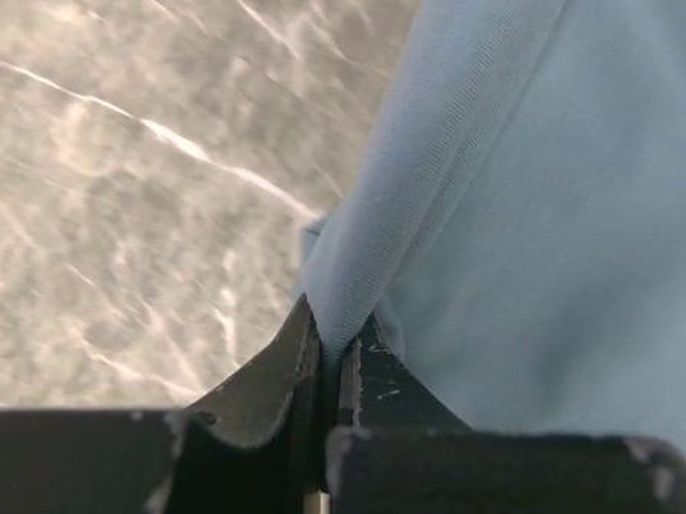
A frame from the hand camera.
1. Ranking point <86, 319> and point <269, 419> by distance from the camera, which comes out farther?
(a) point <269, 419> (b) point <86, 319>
(b) point <86, 319>
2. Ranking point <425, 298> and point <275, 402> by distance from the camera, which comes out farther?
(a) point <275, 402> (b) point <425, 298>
(b) point <425, 298>
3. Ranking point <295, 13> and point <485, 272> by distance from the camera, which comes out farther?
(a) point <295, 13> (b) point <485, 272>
(a) point <295, 13>
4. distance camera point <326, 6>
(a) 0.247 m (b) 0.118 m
(a) 0.247 m
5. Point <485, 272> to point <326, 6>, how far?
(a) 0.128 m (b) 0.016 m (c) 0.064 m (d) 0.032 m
(a) 0.128 m
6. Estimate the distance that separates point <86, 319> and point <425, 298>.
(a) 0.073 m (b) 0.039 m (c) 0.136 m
(c) 0.136 m
